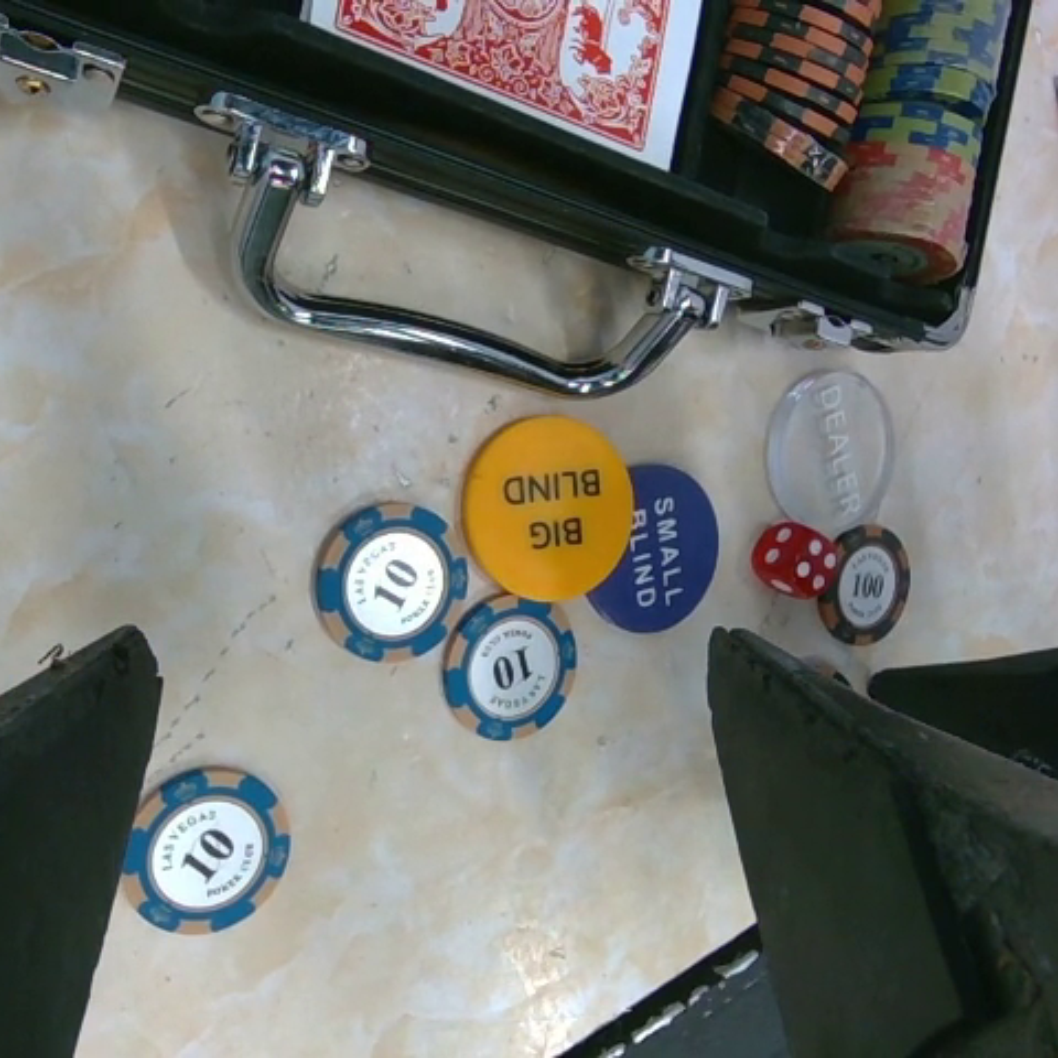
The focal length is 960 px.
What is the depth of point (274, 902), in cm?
23.3
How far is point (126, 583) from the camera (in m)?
0.21
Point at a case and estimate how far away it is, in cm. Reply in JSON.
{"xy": [320, 109], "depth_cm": 18.3}
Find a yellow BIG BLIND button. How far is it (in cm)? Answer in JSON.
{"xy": [547, 508], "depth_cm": 24.9}
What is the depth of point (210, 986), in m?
0.23
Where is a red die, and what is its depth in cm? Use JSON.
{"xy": [794, 552], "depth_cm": 27.8}
